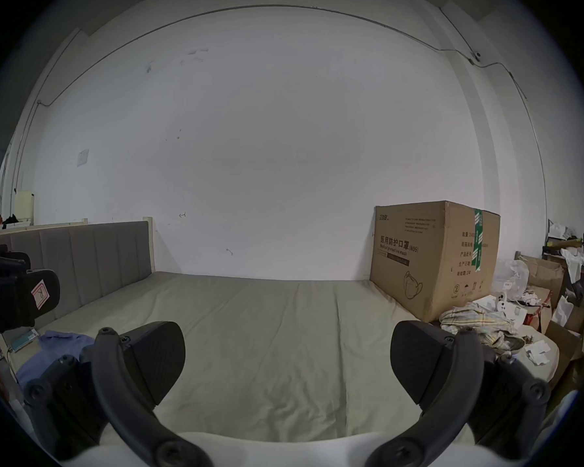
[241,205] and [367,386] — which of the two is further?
[241,205]

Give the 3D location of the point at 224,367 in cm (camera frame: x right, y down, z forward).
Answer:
(-16.8, 34.0, 36.9)

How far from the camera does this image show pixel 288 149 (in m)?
1.070

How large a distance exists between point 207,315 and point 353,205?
3.290 ft

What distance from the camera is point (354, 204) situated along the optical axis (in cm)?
112.5

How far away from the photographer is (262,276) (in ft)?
3.681

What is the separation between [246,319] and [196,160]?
0.994m

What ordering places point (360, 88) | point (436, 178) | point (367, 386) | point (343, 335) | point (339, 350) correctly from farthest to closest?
point (436, 178), point (360, 88), point (343, 335), point (339, 350), point (367, 386)

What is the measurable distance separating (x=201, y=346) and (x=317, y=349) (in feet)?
1.117

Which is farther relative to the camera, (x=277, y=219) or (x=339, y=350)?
(x=277, y=219)

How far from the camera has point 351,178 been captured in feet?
3.640

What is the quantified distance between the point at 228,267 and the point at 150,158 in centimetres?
97.4

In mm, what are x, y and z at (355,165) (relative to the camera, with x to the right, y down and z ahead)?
(412, -438, 1103)

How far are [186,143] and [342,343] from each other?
1380 millimetres

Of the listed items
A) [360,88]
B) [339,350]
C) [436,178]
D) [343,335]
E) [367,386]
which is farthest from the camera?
[436,178]

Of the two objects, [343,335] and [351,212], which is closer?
[343,335]

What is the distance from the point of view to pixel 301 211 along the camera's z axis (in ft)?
3.633

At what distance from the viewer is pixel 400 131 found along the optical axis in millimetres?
1098

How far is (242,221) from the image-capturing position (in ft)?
3.569

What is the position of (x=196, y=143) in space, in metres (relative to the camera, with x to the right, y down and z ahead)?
(-0.622, -0.591, 1.023)

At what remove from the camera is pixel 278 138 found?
1059 millimetres

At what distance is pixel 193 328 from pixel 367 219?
1.112 meters

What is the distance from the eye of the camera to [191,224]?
106.5 centimetres
